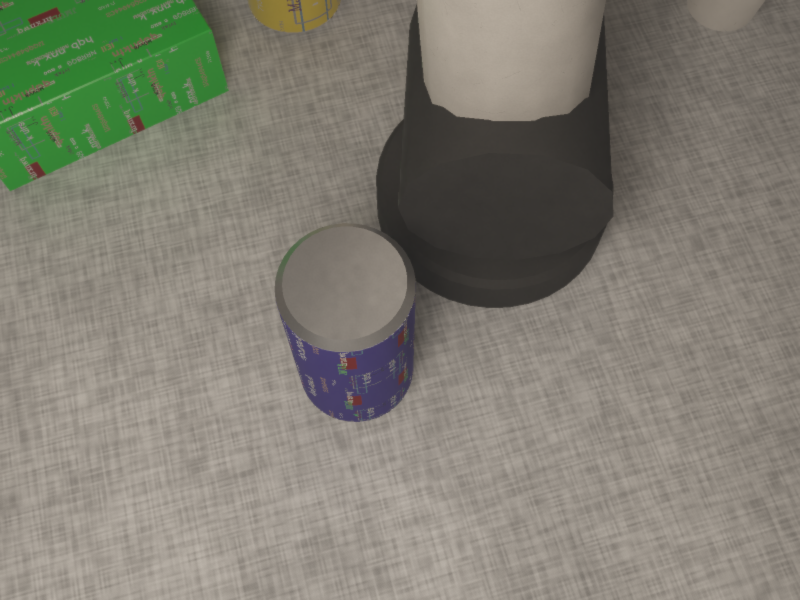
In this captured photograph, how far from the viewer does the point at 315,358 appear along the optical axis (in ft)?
1.395

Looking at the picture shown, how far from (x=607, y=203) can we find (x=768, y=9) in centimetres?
29.3

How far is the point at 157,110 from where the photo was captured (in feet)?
1.928

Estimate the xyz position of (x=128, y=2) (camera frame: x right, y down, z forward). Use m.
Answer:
(-0.169, -0.185, 0.562)

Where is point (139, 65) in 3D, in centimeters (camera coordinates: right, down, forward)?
(-15.8, -14.2, 54.6)

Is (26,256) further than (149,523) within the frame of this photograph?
Yes

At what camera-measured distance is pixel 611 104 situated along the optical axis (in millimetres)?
604

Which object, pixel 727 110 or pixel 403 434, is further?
pixel 727 110

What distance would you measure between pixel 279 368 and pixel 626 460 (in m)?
0.205

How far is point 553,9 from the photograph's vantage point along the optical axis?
13.90 inches

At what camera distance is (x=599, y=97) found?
44.9 cm

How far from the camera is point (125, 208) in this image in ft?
1.880

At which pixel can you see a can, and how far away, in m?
[349, 319], 0.410 m

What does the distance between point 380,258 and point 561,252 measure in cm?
14.2

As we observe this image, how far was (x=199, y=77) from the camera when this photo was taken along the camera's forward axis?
1.912ft

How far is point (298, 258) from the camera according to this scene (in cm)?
42.2

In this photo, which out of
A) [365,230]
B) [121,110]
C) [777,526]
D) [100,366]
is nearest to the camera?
[365,230]

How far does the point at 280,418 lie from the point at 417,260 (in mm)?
120
